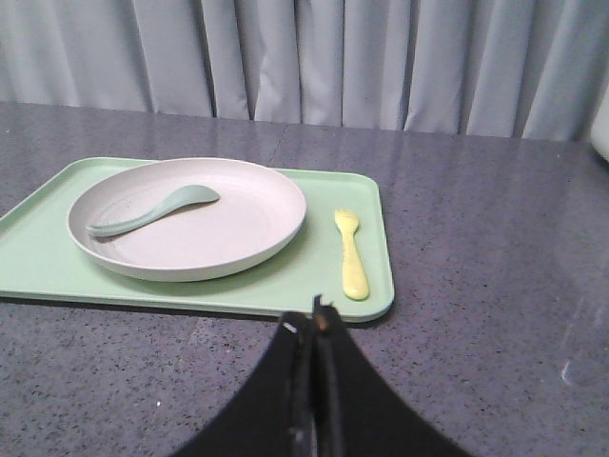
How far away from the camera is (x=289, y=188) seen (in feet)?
1.67

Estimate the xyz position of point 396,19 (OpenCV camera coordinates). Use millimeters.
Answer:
(145, -303, 722)

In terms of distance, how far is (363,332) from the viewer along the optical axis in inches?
14.25

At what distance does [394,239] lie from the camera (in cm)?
48.2

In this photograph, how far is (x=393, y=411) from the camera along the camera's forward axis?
7.1 centimetres

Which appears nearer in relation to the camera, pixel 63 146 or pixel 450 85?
pixel 63 146

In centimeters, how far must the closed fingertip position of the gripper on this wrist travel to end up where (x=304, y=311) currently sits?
24.7

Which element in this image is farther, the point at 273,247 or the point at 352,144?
the point at 352,144

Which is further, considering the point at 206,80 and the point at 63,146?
the point at 206,80

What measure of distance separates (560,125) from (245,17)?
0.53 meters

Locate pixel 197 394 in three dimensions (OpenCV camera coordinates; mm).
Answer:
(-68, 115, 307)

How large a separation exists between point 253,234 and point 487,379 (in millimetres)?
245

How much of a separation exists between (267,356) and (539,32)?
30.68 inches

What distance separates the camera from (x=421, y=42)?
727 mm

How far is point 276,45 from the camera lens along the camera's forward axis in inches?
29.48

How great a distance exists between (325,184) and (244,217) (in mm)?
135

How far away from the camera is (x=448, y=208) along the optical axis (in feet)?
1.80

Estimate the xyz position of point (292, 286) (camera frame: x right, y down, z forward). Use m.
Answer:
(-0.008, 0.059, 0.404)

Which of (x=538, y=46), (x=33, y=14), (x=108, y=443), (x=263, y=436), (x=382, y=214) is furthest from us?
(x=33, y=14)

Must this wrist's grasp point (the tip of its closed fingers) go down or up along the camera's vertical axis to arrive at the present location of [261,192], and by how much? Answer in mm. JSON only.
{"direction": "up", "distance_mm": 60}

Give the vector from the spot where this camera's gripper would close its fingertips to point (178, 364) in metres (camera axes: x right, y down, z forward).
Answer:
(-0.089, 0.070, 0.212)

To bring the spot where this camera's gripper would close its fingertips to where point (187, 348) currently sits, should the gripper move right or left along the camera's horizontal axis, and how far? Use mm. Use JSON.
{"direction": "left", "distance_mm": 85}

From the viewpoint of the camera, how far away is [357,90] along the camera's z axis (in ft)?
2.54

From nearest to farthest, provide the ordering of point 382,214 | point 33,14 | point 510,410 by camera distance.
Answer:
point 510,410, point 382,214, point 33,14

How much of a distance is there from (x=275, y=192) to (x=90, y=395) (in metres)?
0.28

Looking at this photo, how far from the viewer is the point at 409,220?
52.0cm

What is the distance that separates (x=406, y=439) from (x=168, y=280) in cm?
33.9
